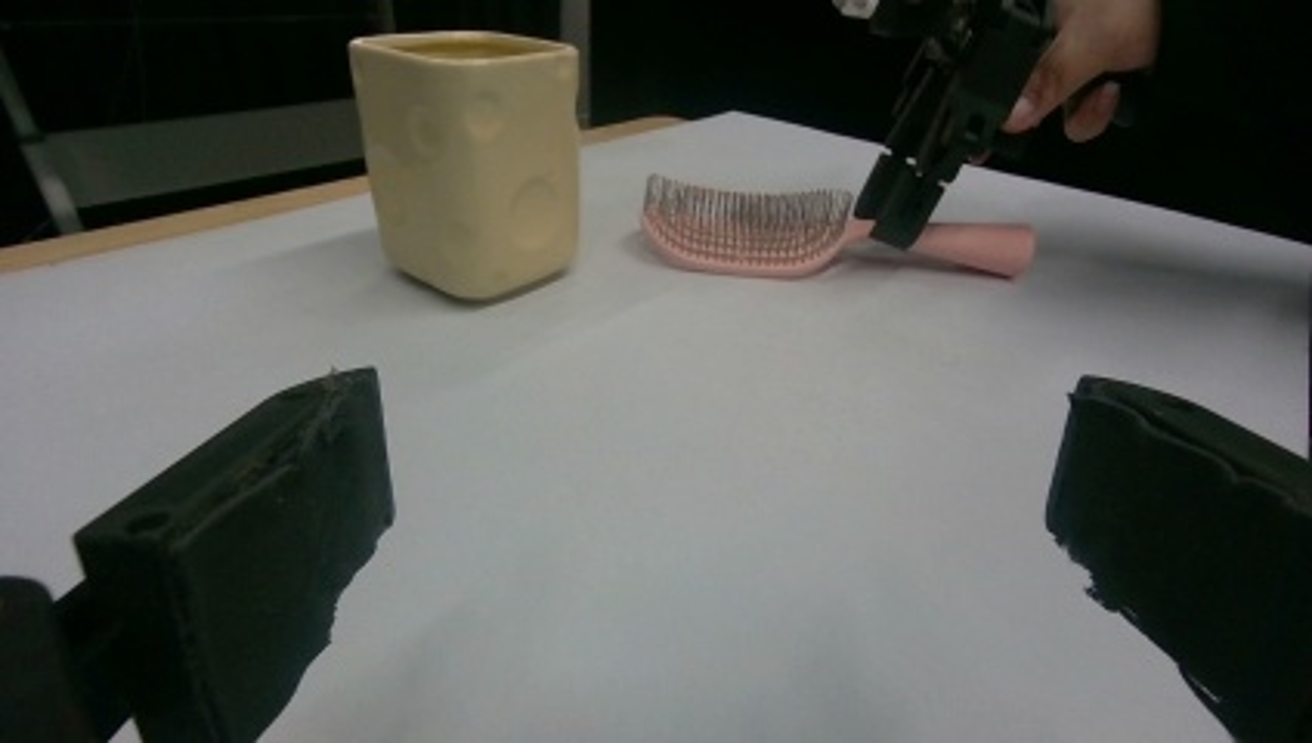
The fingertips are 9 cm off the work surface.
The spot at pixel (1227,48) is 13 cm above the work surface.
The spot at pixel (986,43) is 12 cm above the work surface.
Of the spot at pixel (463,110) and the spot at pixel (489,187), the spot at pixel (489,187) is lower.
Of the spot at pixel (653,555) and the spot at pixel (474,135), the spot at pixel (653,555) is lower.
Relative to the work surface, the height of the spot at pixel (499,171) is 7 cm.
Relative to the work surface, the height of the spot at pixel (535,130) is 8 cm.
